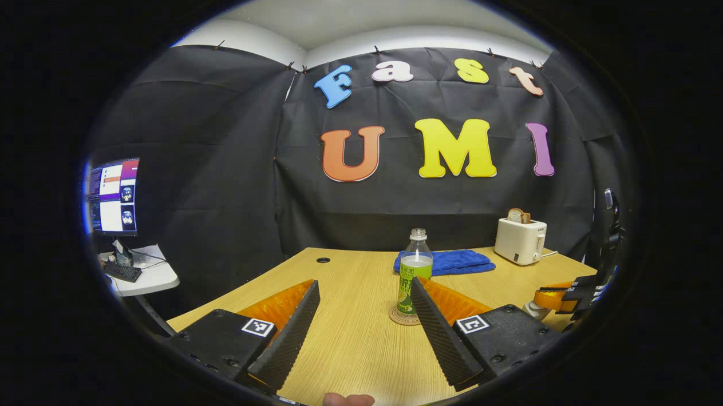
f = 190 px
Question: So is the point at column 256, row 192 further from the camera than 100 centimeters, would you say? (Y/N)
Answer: N

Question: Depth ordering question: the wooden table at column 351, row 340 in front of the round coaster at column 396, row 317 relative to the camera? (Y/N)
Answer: Y

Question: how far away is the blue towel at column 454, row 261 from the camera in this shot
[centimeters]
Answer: It's about 49.3 centimeters away.

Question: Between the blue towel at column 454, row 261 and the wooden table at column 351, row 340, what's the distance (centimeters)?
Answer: Approximately 41.4 centimeters.

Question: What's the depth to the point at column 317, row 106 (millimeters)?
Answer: That's 847 millimeters.

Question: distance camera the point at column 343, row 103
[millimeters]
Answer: 813 millimeters.

